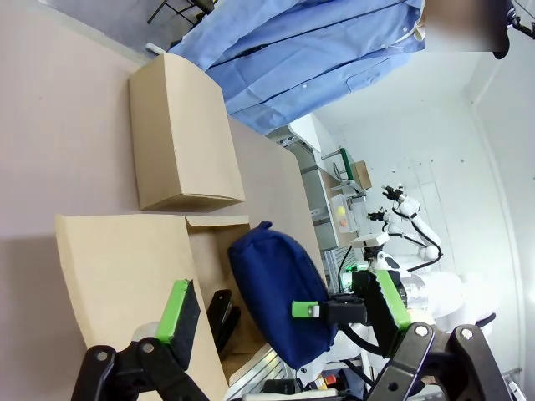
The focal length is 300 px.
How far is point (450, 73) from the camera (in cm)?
273.1
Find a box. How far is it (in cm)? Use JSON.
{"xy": [117, 260], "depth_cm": 25.8}
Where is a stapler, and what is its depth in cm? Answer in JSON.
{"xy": [221, 316], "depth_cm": 49.6}
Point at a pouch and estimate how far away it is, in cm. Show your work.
Pixel: (276, 288)
Edge pixels: (250, 312), (318, 273)
Apparent size = sqrt((318 - 250)**2 + (312 - 273)**2) = 78 px
Physical size ~ 11.4 cm
Distance from the camera = focal length * physical size / apparent size = 300 * 11.4 / 78 = 43.8 cm
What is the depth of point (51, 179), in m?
0.30
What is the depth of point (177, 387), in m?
0.07
